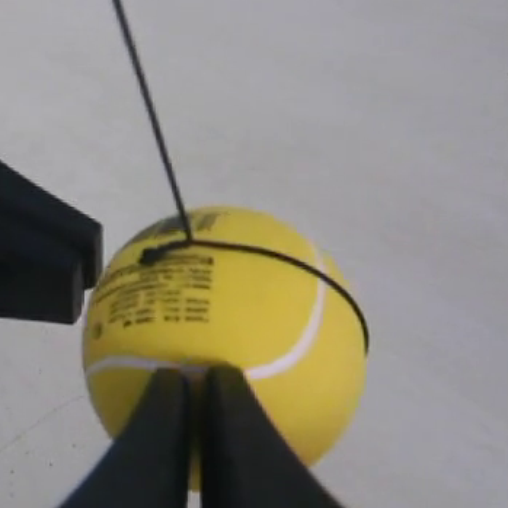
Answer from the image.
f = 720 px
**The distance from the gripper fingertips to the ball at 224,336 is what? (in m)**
Right now, the ball at 224,336 is 0.016 metres from the gripper tips.

